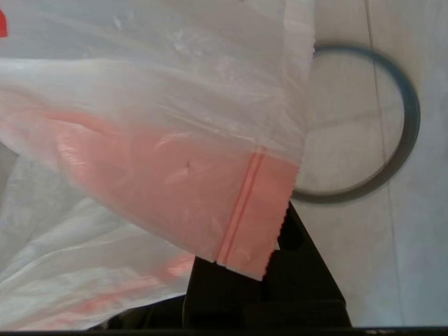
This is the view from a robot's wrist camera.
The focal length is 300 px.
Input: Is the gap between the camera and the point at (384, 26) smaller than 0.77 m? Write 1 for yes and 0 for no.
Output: 1
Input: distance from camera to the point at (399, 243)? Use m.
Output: Its depth is about 0.526 m.
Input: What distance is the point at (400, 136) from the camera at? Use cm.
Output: The camera is 45.6 cm from the point at (400, 136).
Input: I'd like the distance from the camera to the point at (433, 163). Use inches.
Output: It's 18.3 in away.
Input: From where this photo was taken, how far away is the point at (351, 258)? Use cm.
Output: I'd estimate 55.0 cm.
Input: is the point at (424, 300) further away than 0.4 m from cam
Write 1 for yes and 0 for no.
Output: 1
